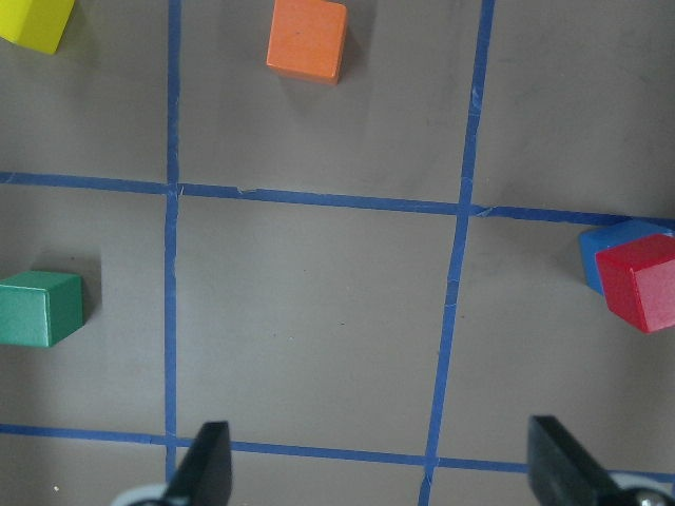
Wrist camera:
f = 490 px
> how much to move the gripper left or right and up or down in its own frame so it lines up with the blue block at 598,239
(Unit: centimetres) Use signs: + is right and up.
[19.2, 4.3]
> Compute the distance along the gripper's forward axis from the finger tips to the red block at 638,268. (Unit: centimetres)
17.1
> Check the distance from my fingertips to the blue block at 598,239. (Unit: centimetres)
30.7
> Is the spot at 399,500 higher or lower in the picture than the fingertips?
lower
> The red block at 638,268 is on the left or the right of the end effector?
right
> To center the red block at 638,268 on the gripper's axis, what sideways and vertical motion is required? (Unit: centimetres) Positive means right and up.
[18.7, 2.9]
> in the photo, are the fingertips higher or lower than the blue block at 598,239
lower
